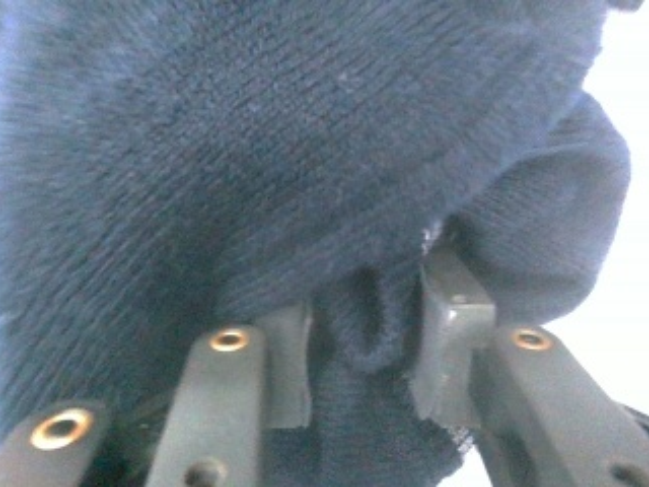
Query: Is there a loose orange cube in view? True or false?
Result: False
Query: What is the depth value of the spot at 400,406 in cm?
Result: Approximately 9.3 cm
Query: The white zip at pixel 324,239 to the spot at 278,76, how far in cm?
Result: Not in frame
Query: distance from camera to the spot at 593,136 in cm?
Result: Approximately 9.2 cm
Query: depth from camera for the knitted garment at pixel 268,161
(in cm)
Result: Approximately 7.9 cm
